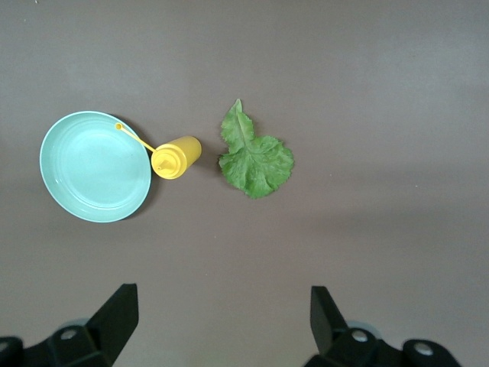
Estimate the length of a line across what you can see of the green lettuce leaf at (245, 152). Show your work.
True size ≈ 14.2 cm
Edge pixels: (221, 128), (279, 186)
Size in the image = √((279 − 221)² + (186 − 128)²) = 82 px
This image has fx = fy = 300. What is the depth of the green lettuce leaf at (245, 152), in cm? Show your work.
Distance = focal length × true size ÷ size in the image = 300 × 14.2 ÷ 82 = 52.0 cm
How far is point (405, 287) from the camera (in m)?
0.573
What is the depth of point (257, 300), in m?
0.592
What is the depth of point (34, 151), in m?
0.538
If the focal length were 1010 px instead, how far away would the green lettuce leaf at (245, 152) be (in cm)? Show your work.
Distance = focal length × true size ÷ size in the image = 1010 × 14.2 ÷ 82 = 174.9 cm
